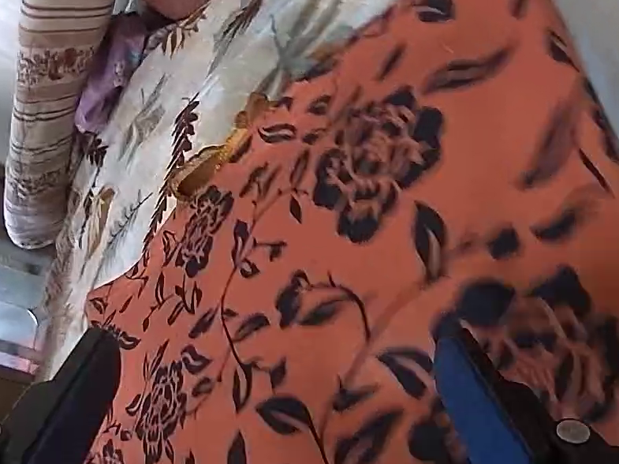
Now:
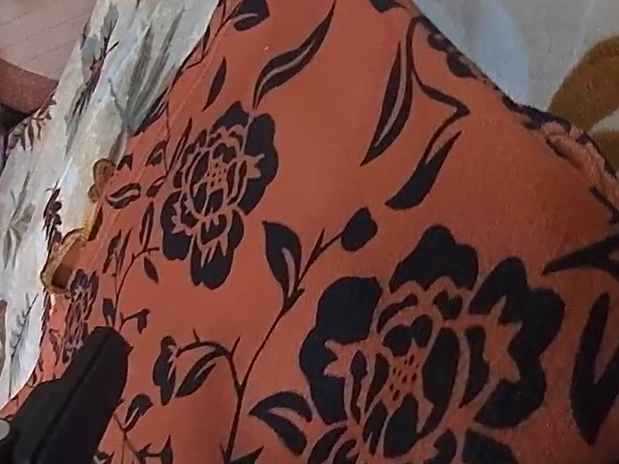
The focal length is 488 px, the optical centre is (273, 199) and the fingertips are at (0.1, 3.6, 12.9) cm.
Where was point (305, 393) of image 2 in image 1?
[431, 354]
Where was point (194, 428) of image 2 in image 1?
[312, 355]
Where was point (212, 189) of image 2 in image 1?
[373, 158]
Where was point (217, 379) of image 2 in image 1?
[345, 320]
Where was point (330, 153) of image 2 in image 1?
[489, 168]
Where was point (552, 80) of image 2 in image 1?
out of view
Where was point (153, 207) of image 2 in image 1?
[309, 153]
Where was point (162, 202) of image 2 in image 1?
[319, 152]
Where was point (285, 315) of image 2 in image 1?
[425, 288]
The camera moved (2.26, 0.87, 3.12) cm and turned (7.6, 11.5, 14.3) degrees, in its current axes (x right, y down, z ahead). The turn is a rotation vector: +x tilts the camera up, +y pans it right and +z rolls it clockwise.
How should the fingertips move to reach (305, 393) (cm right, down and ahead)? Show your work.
Same point in image 1: (431, 354)
Lens distortion: too large to triangulate
Depth by eye ≈ 11.8 cm
Right of the camera ≈ 0.8 cm
Down from the camera ≈ 5.0 cm
Offset = (right, down, depth) - fingertips = (0.8, 5.0, 11.8) - (0.1, 3.6, 12.9) = (0.7, 1.4, -1.1) cm
Would closing now pinch that exact spot? yes
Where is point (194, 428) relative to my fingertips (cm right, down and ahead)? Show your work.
Same point in image 1: (312, 355)
Lens distortion: too large to triangulate
Depth by eye ≈ 15.1 cm
Right of the camera ≈ -2.7 cm
Down from the camera ≈ 7.8 cm
Offset = (right, down, depth) - fingertips = (-2.7, 7.8, 15.1) - (0.1, 3.6, 12.9) = (-2.8, 4.2, 2.2) cm
Would closing now pinch that exact spot? no
